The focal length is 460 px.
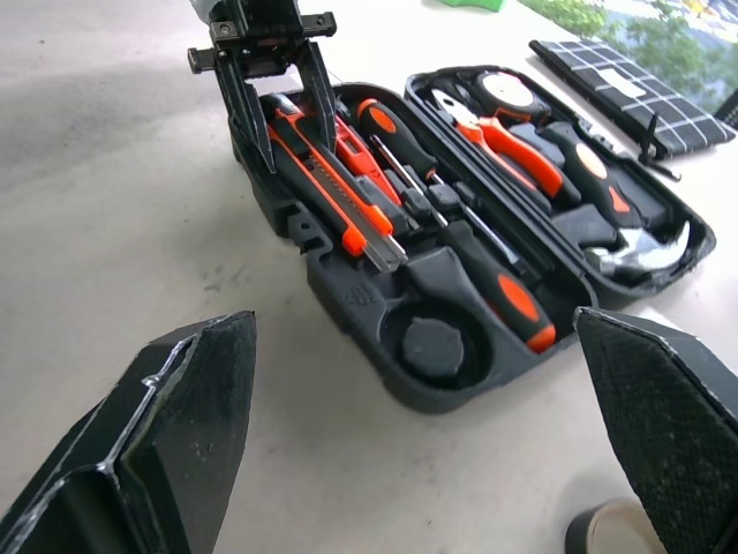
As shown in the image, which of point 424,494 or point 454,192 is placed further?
point 454,192

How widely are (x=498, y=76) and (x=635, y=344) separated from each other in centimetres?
35.4

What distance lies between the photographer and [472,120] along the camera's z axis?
1.128ft

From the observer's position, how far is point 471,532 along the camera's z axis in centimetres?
19.6

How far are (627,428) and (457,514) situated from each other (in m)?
0.142

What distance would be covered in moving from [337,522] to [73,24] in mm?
417

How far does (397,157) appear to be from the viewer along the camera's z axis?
315 millimetres

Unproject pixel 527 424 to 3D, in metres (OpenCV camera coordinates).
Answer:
(0.084, 0.073, 0.231)

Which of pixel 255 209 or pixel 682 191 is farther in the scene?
pixel 682 191

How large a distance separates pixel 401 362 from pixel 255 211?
133mm

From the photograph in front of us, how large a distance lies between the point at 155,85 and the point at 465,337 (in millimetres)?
288

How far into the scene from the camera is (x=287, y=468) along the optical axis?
197 mm

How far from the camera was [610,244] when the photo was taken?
30.2 cm

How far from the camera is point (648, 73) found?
0.484 metres

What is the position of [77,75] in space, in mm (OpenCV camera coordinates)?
(-209, -150, 326)

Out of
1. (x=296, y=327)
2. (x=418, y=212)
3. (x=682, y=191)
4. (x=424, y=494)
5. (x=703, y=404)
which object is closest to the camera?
(x=703, y=404)

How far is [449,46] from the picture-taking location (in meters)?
0.461

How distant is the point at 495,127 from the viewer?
0.335 metres

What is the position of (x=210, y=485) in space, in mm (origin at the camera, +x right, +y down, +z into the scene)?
(-25, 33, 74)

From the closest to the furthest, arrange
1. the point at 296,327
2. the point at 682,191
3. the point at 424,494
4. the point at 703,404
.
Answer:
the point at 703,404 → the point at 424,494 → the point at 296,327 → the point at 682,191

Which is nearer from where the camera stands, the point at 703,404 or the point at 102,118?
the point at 703,404

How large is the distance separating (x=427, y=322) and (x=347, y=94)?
190 mm

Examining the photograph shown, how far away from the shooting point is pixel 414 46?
0.445 meters
